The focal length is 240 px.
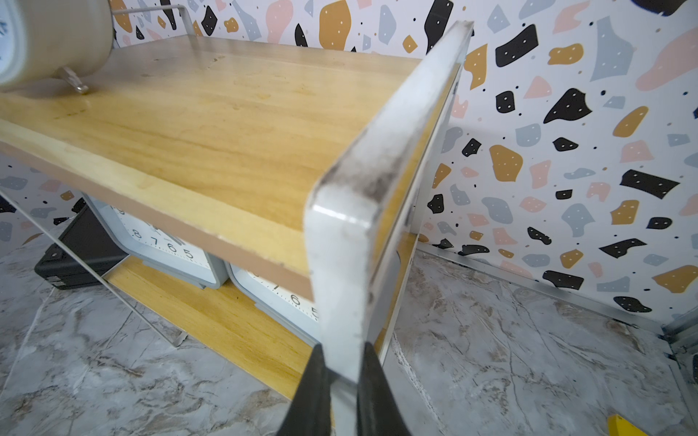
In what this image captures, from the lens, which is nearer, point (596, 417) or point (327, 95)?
point (327, 95)

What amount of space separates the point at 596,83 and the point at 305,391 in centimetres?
41.8

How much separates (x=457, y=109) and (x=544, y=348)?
1.163 feet

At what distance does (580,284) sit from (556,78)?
340 mm

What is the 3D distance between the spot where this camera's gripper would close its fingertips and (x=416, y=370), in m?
0.306

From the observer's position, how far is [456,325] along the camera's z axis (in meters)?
0.384

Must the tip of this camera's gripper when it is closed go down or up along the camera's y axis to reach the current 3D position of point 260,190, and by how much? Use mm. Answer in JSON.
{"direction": "up", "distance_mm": 59}

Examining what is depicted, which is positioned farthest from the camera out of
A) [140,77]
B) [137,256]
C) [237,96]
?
[137,256]

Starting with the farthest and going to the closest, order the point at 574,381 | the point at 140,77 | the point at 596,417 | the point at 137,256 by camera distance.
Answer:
the point at 574,381, the point at 596,417, the point at 137,256, the point at 140,77

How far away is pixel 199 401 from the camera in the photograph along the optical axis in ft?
1.041

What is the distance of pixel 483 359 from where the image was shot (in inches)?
13.81

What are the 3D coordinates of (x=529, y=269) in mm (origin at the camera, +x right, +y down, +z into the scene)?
(348, 92, 457)

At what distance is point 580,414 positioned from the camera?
307 mm

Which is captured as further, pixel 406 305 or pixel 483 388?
pixel 406 305

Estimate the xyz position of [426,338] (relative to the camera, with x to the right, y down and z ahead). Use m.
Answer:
(0.126, 0.173, 0.371)

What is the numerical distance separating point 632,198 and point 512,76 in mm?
229

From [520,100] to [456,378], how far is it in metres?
0.360

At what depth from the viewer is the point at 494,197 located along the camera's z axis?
1.348 ft

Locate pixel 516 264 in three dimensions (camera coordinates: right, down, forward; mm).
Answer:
(327, 85, 463)

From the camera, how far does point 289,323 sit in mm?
213

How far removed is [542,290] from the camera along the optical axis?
1.443 ft

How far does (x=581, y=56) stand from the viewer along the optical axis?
0.276 metres

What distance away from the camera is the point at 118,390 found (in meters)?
0.326

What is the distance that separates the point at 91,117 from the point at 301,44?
363mm

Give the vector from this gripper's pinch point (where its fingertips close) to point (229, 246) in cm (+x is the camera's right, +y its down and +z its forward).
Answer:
(-3.1, -4.3, -3.0)

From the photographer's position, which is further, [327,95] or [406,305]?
[406,305]

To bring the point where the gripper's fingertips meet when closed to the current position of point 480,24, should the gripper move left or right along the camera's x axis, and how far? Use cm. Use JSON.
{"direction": "right", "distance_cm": 16.6}
